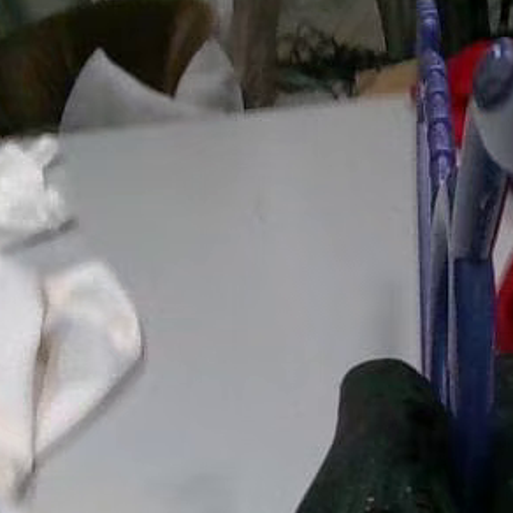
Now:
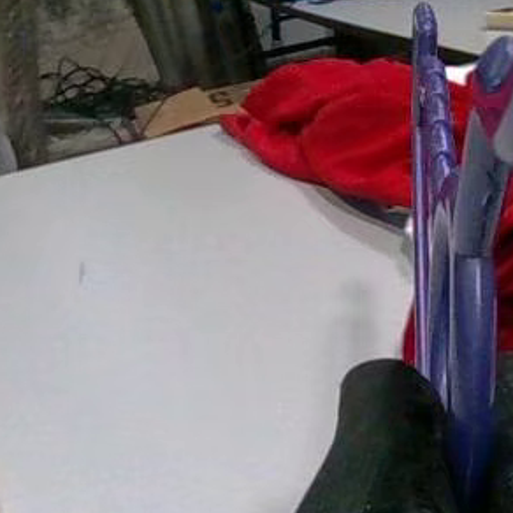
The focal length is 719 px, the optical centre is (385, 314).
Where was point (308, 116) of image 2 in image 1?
hidden
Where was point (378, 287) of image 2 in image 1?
[499, 254]
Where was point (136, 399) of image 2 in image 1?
[269, 307]
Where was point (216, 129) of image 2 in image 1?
[407, 98]
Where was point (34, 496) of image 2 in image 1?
[174, 361]
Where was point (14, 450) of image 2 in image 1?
[170, 326]
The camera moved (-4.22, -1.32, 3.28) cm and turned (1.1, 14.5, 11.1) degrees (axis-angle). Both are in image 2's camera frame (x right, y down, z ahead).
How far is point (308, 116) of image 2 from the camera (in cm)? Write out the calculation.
Same point in image 1: hidden, so can't triangulate
Depth by eye: about 58.1 cm
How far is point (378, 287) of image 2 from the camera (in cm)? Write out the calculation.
Same point in image 1: (499, 254)
Lens distortion: small
With the camera's turn undone = (499, 254) rotated by (-1.1, -14.5, -11.1) degrees = (305, 265)
Parallax in x = 305 - 378 = -73 px
Pixels from centre = 305 - 385 = -80 px
Depth = (focal length * move right - pixels from centre * move ahead) / parallax = (719 * (-4.22) - (-80) * 3.28) / (-73) = (-3034.18 - (-262.4)) / (-73) = -2771.78 / (-73) = 38.0 cm
